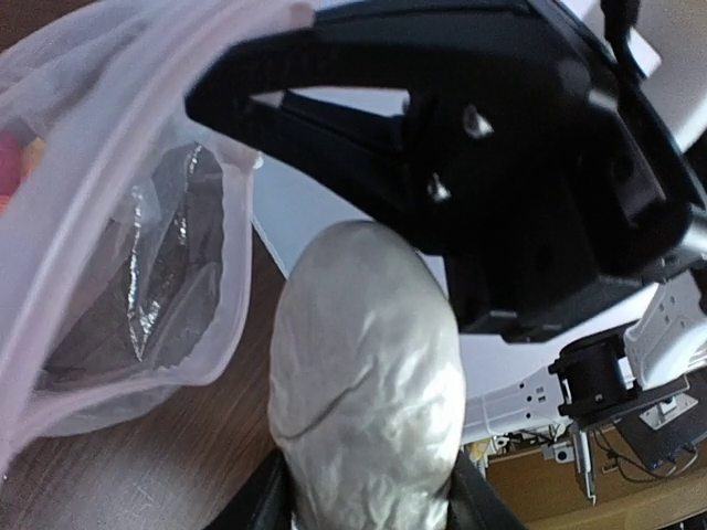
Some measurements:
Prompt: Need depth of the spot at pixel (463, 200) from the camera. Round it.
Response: About 8 cm.

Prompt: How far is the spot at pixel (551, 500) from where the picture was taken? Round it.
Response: Looks like 217 cm.

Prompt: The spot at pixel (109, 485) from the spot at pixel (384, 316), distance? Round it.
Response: That's roughly 29 cm.

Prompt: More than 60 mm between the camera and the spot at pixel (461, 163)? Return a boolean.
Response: true

